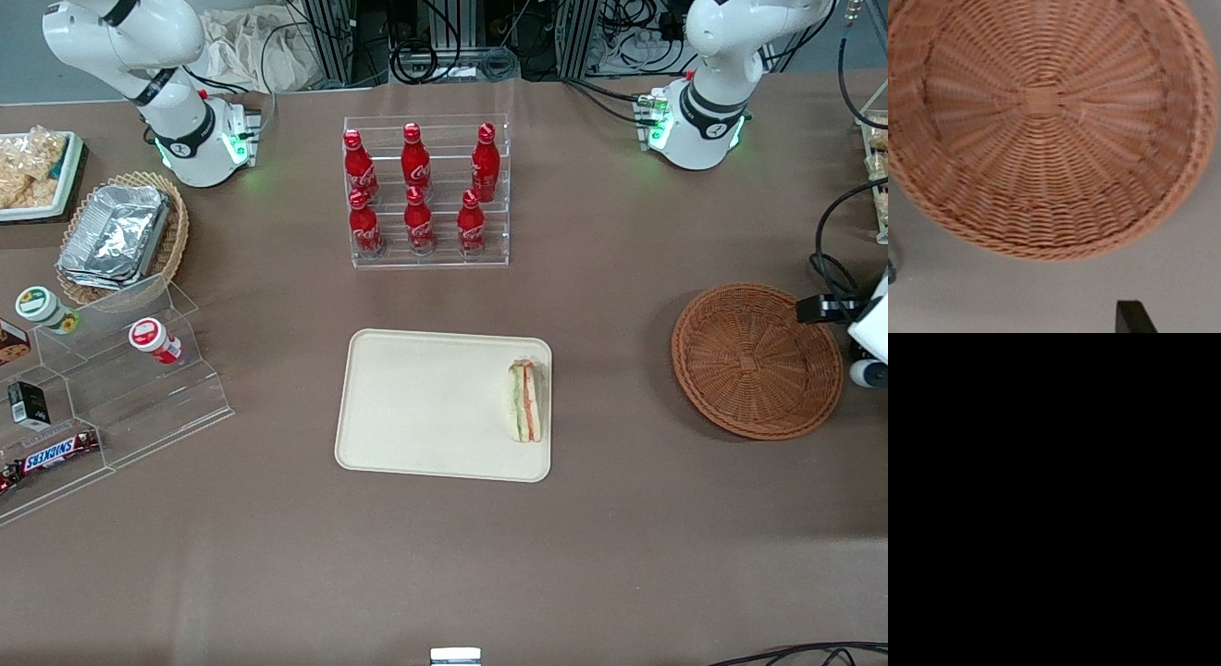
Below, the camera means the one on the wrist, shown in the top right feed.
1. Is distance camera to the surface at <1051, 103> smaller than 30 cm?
no
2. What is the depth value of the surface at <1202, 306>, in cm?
57.8 cm
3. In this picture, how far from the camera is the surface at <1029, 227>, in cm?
51.4 cm
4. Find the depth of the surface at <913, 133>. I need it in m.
0.487 m
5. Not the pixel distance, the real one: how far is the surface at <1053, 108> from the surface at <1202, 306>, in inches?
10.8 in
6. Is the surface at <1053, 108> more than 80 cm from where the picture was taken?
no
